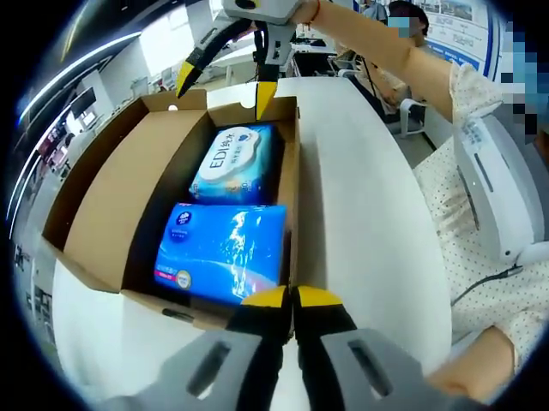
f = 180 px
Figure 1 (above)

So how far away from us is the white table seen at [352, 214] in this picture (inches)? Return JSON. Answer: {"result_in": 9.0}
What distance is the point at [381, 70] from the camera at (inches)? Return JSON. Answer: {"result_in": 28.3}
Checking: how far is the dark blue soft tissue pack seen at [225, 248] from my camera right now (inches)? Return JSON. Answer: {"result_in": 5.9}
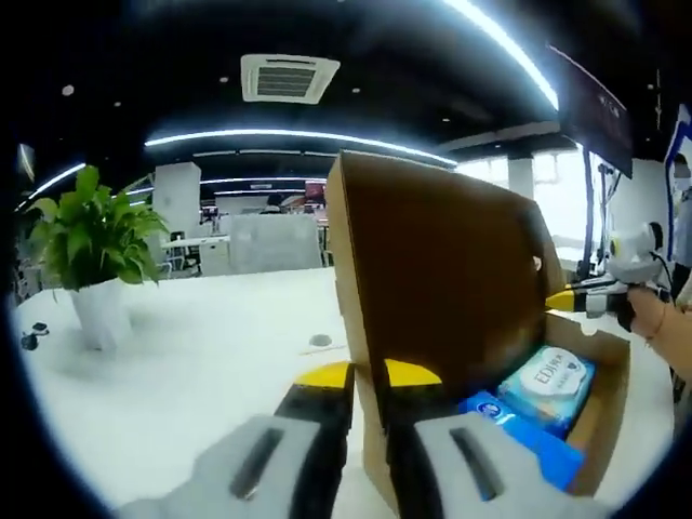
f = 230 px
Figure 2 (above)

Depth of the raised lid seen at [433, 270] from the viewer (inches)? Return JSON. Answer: {"result_in": 6.4}
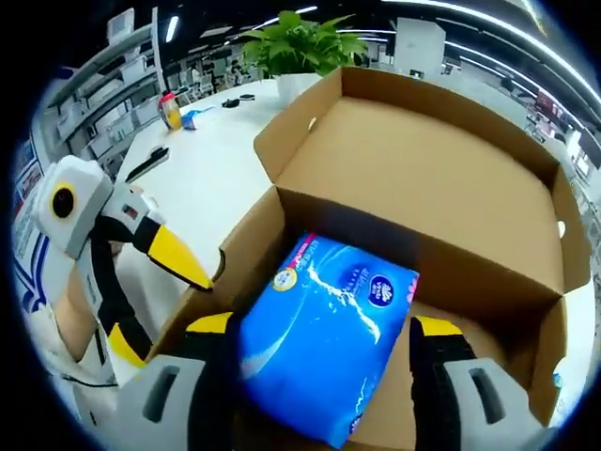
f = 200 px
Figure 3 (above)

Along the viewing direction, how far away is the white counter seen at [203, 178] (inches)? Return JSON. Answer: {"result_in": 12.3}
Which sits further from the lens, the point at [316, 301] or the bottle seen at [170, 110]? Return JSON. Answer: {"result": "bottle seen at [170, 110]"}
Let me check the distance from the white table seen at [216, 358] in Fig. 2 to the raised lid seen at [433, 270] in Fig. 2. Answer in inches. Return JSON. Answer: {"result_in": 13.1}
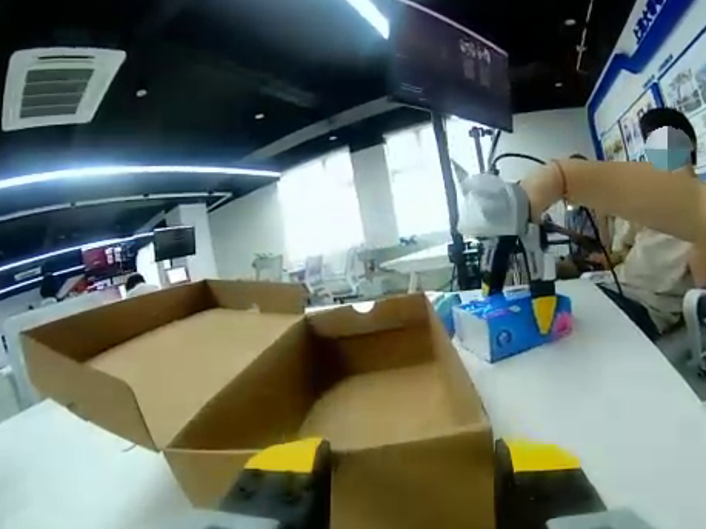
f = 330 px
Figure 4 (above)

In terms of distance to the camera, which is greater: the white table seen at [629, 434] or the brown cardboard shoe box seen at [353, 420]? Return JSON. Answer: {"result": "brown cardboard shoe box"}
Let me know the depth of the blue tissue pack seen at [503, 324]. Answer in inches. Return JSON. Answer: {"result_in": 13.4}
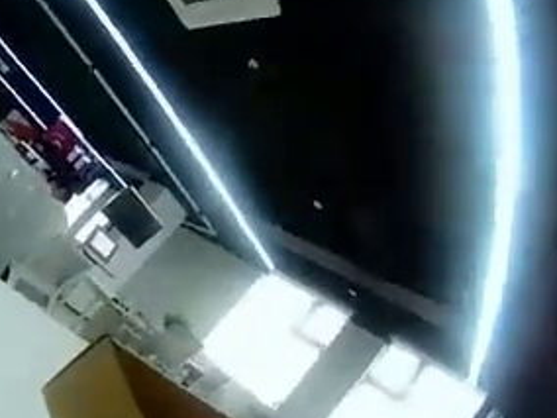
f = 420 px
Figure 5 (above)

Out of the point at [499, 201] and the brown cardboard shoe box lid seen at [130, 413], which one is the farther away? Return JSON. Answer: {"result": "point at [499, 201]"}
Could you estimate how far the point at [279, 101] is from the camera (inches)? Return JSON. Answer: {"result_in": 120.5}
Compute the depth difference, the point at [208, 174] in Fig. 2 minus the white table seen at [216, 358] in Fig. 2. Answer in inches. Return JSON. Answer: {"result_in": 147.8}
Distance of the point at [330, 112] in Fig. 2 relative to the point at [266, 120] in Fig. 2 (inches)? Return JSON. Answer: {"result_in": 37.1}
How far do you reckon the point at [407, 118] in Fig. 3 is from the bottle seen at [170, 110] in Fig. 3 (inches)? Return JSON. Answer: {"result_in": 32.1}
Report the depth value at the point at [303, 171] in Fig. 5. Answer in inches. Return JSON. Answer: {"result_in": 142.8}
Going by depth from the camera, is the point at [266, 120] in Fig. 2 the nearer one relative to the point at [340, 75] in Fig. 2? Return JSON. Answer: {"result": false}
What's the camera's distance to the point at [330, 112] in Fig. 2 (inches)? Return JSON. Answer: {"result_in": 106.0}
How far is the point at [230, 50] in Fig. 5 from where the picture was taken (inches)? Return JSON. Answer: {"result_in": 113.4}
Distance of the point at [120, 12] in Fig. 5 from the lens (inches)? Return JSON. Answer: {"result_in": 122.6}
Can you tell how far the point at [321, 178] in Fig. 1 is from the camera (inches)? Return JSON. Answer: {"result_in": 10.4}
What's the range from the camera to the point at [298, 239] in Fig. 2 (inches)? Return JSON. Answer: {"result_in": 43.0}
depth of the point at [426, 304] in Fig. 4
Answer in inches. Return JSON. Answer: {"result_in": 14.7}
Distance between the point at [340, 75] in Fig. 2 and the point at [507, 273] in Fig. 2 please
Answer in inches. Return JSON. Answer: {"result_in": 104.9}
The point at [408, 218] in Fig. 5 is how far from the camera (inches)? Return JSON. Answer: {"result_in": 124.6}
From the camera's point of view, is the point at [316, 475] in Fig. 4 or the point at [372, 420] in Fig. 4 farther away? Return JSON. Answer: {"result": "point at [372, 420] in Fig. 4"}
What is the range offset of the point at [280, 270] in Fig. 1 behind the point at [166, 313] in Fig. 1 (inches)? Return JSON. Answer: {"result_in": 2.0}
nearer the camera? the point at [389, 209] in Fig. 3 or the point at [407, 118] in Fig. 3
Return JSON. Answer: {"result": "point at [389, 209] in Fig. 3"}
